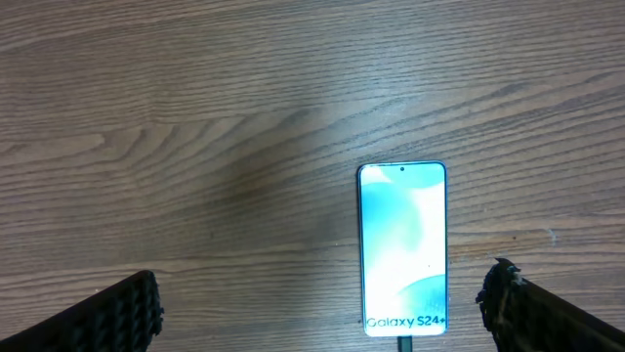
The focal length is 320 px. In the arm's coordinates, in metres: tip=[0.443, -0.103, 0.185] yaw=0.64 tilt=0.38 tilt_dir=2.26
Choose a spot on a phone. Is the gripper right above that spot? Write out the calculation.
Phone: at (402, 187)
Spot straight below the gripper: (316, 197)
Offset right in the picture ≈ 0.073 m
Offset up in the picture ≈ 0.011 m
Picture right, in the arm's axes = (cos(yaw), sin(yaw)) = (cos(0.64), sin(0.64)) = (0.802, 0.597)
Picture up, in the arm's axes = (-sin(yaw), cos(yaw)) = (-0.597, 0.802)
Move = offset right × picture right + offset up × picture up = 0.073 × (0.802, 0.597) + 0.011 × (-0.597, 0.802) = (0.052, 0.052) m
Target = tip + move = (0.443, -0.103) + (0.052, 0.052) = (0.495, -0.051) m
Length of the move = √(0.052² + 0.052²) = 0.074 m
Lined up (within 0.02 m)? 0.074 ≥ 0.02, so no
